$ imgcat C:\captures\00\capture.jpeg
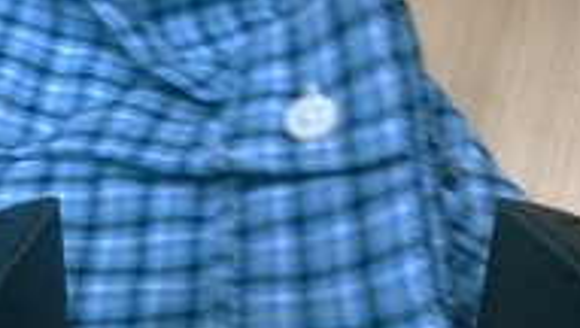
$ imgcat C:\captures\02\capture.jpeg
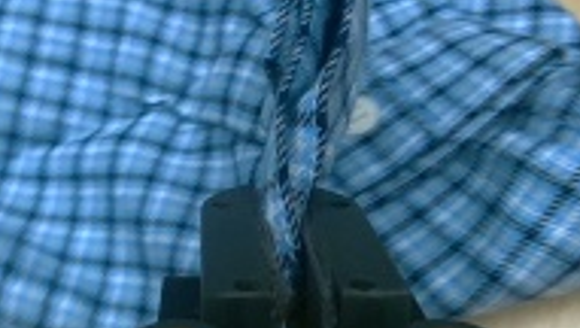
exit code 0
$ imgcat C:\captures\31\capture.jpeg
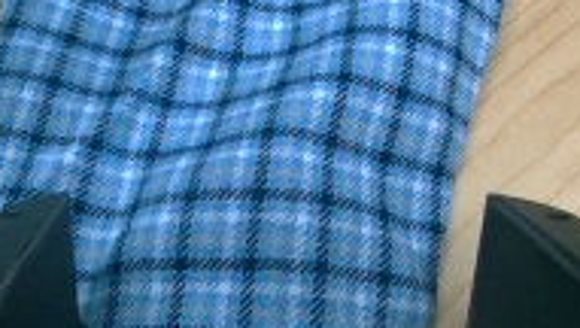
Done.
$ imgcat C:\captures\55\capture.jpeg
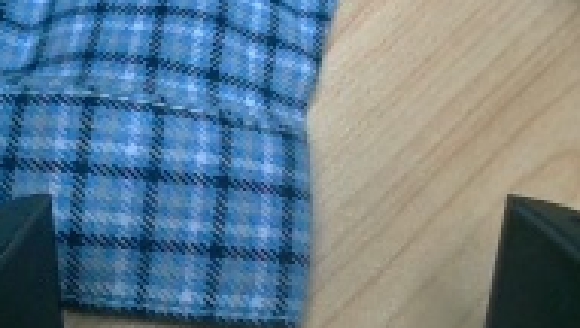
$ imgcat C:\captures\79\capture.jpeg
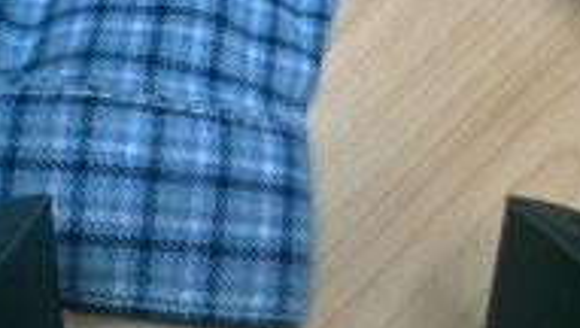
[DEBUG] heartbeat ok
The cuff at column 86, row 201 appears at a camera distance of 10.2 cm.
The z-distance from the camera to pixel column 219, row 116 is 10.9 cm.
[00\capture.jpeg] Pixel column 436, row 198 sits 14.0 cm from the camera.
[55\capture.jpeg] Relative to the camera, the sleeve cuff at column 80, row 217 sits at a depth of 10.1 cm.
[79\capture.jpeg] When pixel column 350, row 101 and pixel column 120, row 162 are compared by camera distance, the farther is pixel column 350, row 101.
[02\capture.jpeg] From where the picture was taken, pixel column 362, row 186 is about 16.7 cm away.
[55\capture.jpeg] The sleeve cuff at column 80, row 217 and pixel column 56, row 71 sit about 2.9 cm from each other.
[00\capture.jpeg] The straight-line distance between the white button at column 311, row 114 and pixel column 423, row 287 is 4.8 cm.
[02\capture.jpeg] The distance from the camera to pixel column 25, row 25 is 19.2 cm.
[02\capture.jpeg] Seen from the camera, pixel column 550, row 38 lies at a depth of 18.5 cm.
